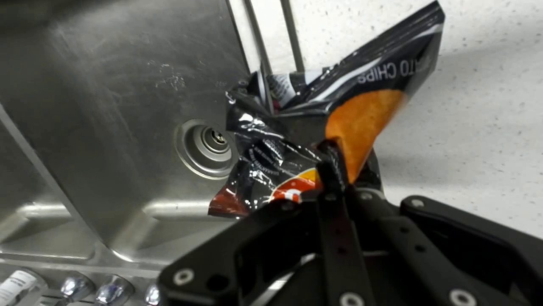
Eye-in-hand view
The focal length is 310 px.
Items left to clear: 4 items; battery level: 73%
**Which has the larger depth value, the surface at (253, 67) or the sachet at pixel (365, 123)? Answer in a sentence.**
In terms of distance to the camera, between the surface at (253, 67) and the sachet at pixel (365, 123) the larger belongs to the surface at (253, 67).

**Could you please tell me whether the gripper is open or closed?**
The gripper is closed on a bag.

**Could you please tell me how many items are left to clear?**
4 items

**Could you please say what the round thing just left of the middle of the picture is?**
It is a metal sink drain.

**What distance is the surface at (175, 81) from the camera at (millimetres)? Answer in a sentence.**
From the lens, the surface at (175, 81) is about 463mm away.

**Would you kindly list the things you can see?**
Potato chip bag, sink, drain, countertop, black gripper

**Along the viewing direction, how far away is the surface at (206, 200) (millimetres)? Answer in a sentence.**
From the lens, the surface at (206, 200) is about 573mm away.

